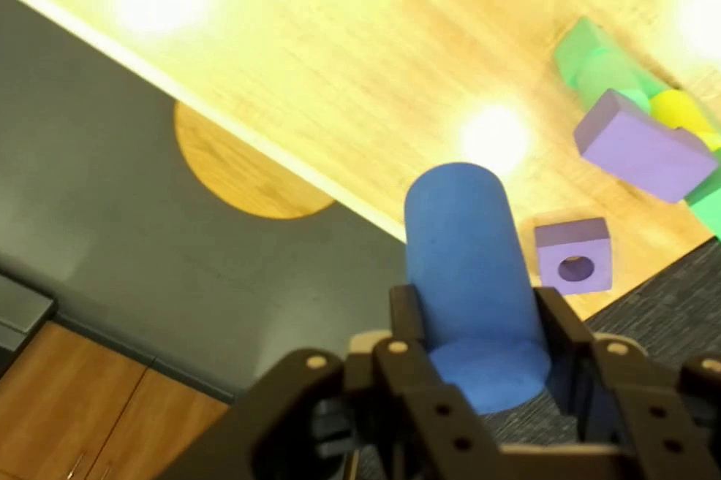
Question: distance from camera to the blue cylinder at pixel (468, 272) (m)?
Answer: Roughly 0.155 m.

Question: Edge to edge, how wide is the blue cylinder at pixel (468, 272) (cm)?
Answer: Roughly 3.4 cm.

